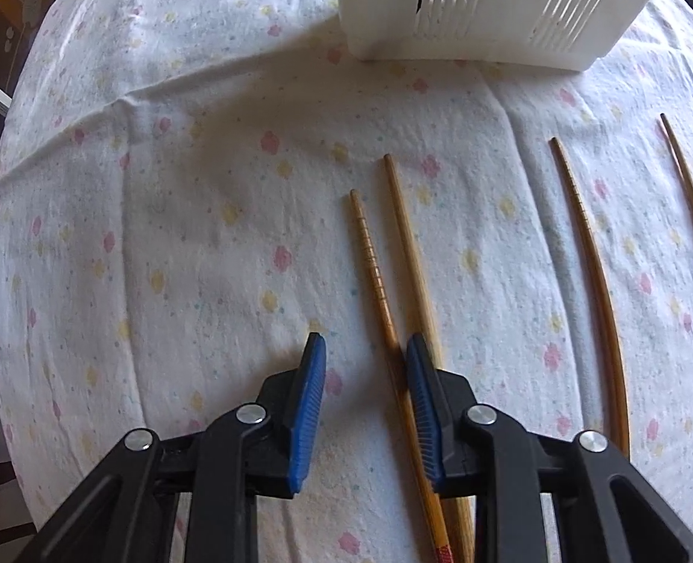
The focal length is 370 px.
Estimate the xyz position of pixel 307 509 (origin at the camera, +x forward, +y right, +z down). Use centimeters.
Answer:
(12.5, -1.6, 8.9)

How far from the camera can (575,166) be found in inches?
5.38

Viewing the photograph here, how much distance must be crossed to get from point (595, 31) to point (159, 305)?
22.5cm

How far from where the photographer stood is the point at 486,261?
0.439 feet

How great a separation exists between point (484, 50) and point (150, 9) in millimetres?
206

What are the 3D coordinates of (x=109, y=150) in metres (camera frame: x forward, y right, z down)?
(0.151, -0.120, -0.063)

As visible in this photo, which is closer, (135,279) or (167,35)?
(135,279)

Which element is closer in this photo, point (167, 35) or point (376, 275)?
point (376, 275)

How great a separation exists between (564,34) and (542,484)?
17.0 cm

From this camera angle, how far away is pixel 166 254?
0.141m

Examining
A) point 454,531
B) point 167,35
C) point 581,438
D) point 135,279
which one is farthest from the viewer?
point 167,35

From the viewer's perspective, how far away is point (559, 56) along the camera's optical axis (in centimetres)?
13.3

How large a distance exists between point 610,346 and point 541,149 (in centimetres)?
9.0

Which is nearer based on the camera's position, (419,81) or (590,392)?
(590,392)

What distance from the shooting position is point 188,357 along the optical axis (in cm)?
13.5

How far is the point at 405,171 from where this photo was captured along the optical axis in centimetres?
14.0

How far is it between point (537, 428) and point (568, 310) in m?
0.049

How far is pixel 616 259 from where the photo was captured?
0.428ft

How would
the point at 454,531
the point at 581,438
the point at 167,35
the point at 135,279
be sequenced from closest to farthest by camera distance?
the point at 581,438 < the point at 454,531 < the point at 135,279 < the point at 167,35

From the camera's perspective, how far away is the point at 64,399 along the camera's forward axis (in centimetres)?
13.5

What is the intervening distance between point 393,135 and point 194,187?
8.6cm

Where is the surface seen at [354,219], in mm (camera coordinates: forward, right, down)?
(139, 3, -23)

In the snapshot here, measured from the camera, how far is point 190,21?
0.161 metres
